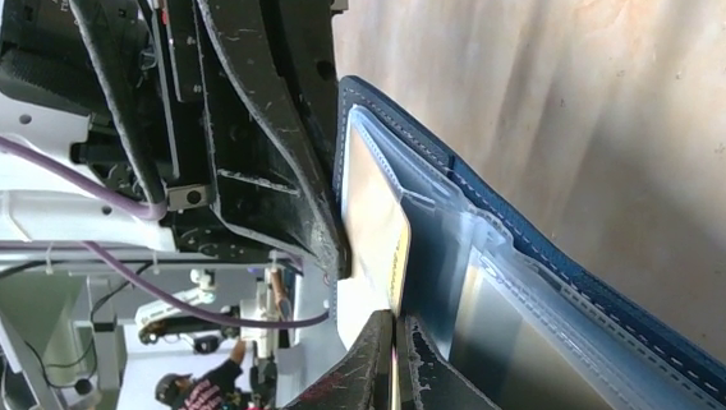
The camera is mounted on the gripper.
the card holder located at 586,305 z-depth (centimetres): 10.5
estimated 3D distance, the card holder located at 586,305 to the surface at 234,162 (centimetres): 16.3
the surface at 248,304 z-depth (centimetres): 148.5
